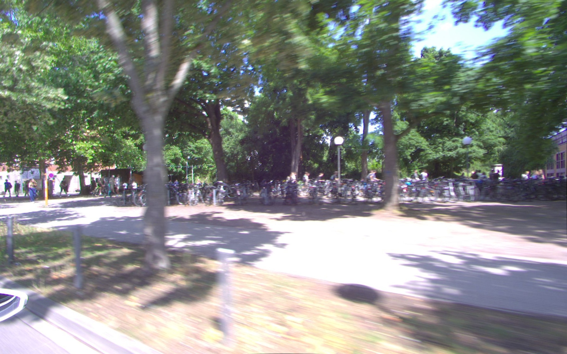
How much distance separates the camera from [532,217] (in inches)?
355

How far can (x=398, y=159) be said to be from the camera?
9481mm

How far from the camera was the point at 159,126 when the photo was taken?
423 centimetres

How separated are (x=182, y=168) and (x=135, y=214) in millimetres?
25497

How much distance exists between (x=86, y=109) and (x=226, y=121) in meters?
16.9

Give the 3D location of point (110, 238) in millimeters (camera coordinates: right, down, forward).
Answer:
(-4244, 1318, 7118)

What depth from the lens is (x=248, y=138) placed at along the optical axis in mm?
27958

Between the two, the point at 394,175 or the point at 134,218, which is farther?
the point at 134,218

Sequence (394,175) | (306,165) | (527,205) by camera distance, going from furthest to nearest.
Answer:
(306,165)
(527,205)
(394,175)

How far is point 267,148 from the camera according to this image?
1144 inches

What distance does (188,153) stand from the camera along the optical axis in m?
34.6

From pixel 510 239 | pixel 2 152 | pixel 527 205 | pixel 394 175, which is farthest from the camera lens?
pixel 2 152

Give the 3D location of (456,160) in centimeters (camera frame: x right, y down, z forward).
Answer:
(1730, -212, 2904)

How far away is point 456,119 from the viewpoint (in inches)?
1271

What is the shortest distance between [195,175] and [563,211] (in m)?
34.9

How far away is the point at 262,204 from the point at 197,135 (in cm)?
796

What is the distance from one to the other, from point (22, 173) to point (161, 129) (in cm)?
4671

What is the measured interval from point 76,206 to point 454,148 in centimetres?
3148

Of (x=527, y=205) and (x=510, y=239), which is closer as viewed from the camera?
(x=510, y=239)

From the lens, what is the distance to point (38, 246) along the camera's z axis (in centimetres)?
635

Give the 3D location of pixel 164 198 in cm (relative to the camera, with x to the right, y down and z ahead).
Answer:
(-175, 22, 425)

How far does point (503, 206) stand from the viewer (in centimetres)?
1189

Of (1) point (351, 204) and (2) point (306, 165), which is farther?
(2) point (306, 165)
